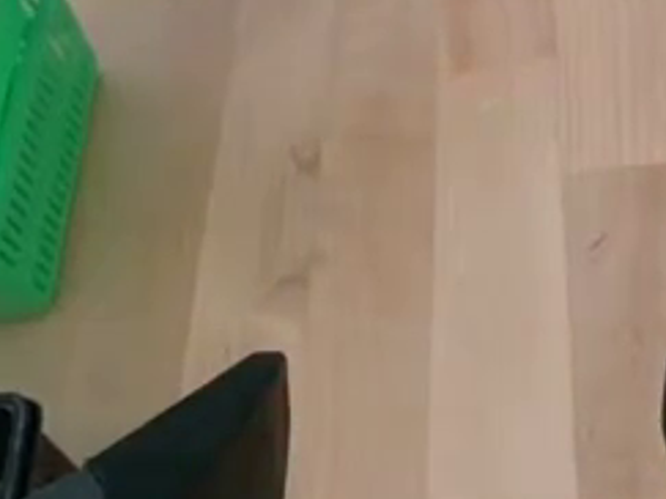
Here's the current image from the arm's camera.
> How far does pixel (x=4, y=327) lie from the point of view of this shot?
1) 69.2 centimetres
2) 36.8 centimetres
2)
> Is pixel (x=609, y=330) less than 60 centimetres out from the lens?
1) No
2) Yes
2)
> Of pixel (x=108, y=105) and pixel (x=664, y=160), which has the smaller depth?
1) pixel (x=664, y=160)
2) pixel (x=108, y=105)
1)
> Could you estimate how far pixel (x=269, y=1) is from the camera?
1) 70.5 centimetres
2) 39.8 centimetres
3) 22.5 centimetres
2)
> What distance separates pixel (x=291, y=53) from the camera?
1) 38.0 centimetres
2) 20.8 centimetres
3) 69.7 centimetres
1)
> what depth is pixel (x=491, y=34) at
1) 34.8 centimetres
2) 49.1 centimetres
1)
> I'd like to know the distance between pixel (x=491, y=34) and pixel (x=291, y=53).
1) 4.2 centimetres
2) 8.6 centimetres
2)
